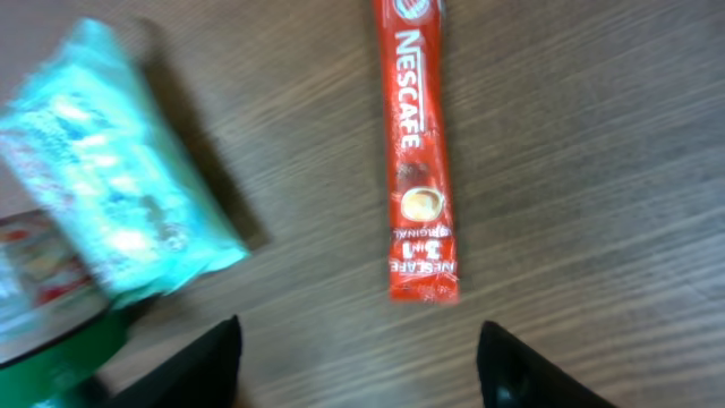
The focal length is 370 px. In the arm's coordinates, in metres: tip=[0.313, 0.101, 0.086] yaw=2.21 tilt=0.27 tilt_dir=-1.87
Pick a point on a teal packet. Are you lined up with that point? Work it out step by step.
Teal packet: pixel (94, 153)
Where the gripper would land: (387, 240)
Error right in the picture: about -0.134 m
Error up in the picture: about 0.040 m
Picture right, in the arm's axes = (cos(yaw), sin(yaw)) = (cos(2.21), sin(2.21)) = (-0.597, 0.803)
Picture up, in the arm's axes = (-sin(yaw), cos(yaw)) = (-0.803, -0.597)
Move = error right * picture right + error up * picture up = -0.134 * (-0.597, 0.803) + 0.040 * (-0.803, -0.597) = (0.048, -0.131) m
Target = tip + move = (0.313, 0.101) + (0.048, -0.131) = (0.361, -0.030) m
Distance to move = sqrt(0.048^2 + (-0.131)^2) = 0.140 m
Lined up (within 0.02 m)? 0.140 >= 0.02, so no
